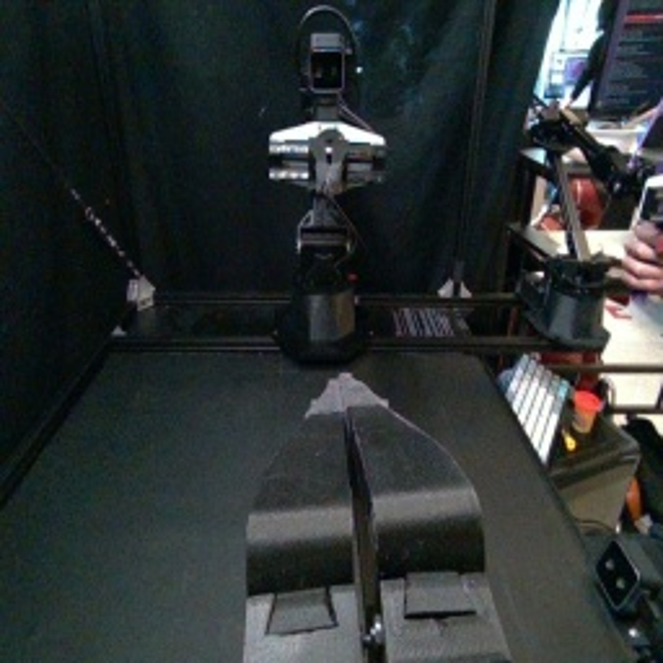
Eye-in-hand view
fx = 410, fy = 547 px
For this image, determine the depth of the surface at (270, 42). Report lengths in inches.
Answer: 31.4
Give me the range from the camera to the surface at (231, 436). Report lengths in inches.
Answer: 24.1
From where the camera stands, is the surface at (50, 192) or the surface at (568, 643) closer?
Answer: surface at (568, 643)
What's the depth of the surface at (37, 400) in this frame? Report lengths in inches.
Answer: 24.2
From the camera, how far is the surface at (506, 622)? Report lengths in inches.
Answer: 16.6
